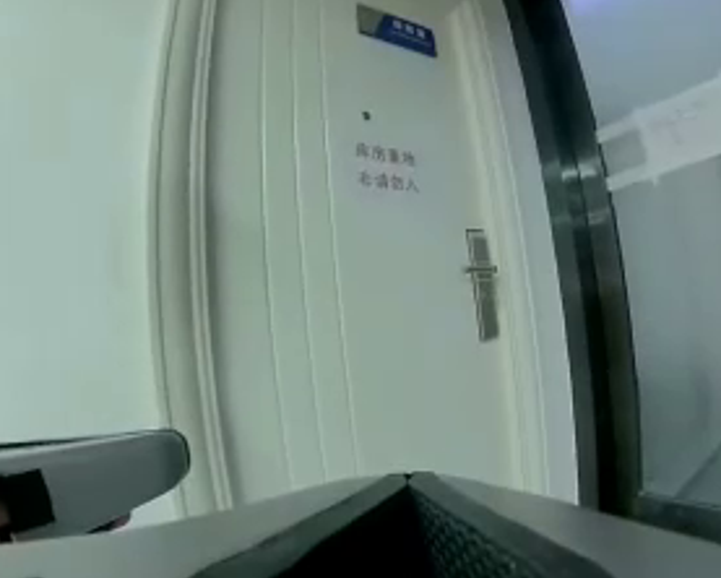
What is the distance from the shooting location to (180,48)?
2.432 feet

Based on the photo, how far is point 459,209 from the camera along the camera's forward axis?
3.624ft

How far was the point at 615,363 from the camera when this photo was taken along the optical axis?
1163mm

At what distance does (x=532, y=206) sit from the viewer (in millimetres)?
1196

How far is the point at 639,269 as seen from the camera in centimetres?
108.7

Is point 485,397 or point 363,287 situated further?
point 485,397

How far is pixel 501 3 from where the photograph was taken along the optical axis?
4.360 ft

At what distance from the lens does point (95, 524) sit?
0.119 meters

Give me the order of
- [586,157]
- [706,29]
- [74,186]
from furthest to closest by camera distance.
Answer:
[586,157]
[706,29]
[74,186]

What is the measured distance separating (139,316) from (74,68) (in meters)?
0.508

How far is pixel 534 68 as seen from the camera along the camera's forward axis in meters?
1.283

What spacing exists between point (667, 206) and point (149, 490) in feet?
4.503

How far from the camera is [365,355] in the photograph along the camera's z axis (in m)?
0.908

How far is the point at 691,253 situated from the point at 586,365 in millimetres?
493

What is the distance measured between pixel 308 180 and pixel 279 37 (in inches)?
15.51

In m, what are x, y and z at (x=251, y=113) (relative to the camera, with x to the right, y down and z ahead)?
(-0.254, -0.397, 0.843)

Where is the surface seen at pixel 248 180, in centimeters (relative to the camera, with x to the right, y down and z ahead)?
(-24.4, -23.2, 82.5)

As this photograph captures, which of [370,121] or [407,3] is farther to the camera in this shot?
[407,3]

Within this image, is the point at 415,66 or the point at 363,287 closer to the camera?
the point at 363,287

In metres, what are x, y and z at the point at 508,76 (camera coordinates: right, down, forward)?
(0.523, -0.776, 1.250)

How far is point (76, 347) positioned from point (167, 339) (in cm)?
16.0

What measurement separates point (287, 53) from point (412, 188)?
479mm

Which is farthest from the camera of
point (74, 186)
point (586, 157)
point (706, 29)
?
point (586, 157)
